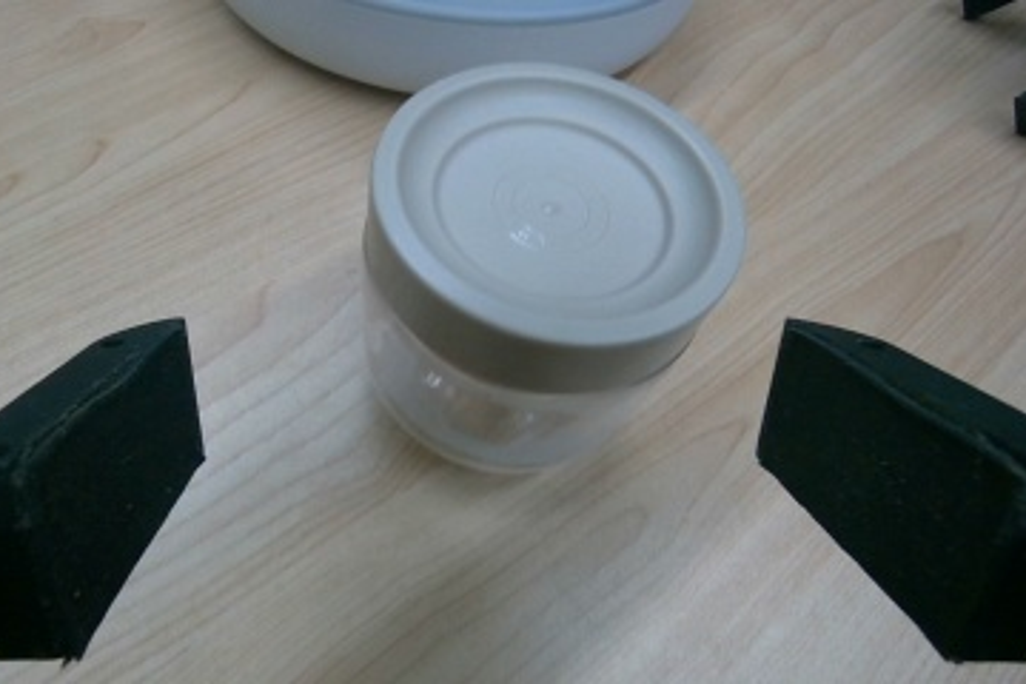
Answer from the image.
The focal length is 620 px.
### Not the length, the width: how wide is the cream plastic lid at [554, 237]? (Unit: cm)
7.4

